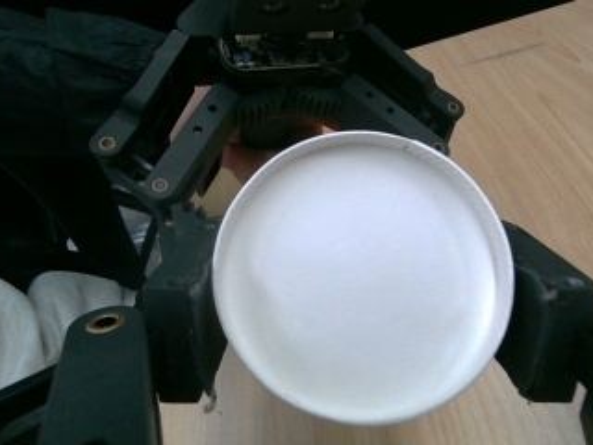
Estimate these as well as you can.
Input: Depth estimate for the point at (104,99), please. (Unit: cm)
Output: 26.0
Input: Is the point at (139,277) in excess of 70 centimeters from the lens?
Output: Nope
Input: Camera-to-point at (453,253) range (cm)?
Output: 7.6
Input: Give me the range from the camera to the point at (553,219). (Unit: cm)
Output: 25.1
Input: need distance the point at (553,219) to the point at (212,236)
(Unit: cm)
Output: 24.7
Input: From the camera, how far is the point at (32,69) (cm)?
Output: 25.6
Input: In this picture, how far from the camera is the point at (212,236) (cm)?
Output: 8.6
